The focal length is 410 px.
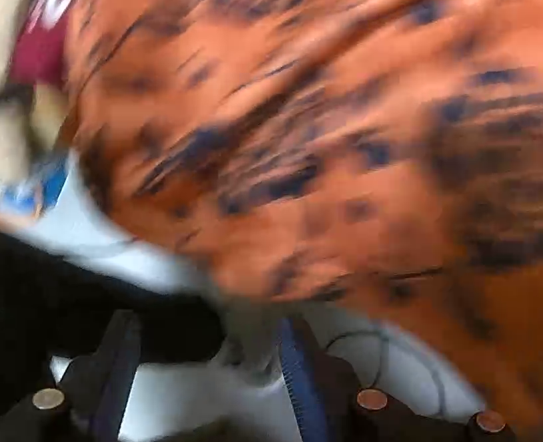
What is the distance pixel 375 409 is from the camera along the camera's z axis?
0.235 ft

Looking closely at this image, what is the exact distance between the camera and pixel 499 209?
0.116 meters

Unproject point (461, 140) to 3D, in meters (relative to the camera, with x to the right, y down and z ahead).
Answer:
(0.063, -0.025, 0.123)

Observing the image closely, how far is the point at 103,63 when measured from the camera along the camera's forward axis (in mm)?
206

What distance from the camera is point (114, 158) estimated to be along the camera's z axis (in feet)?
0.708

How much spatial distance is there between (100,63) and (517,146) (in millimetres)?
209

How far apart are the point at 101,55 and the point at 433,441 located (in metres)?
0.231

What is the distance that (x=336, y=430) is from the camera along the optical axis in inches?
2.72

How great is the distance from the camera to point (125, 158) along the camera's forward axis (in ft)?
0.688

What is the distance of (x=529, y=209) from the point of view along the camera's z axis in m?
0.108

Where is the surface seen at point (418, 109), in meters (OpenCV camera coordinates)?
(0.051, -0.037, 0.131)

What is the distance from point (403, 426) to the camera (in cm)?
6.7

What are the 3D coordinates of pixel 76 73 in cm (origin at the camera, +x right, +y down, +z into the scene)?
(-11.8, -9.2, 22.2)

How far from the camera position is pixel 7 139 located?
34.3 centimetres
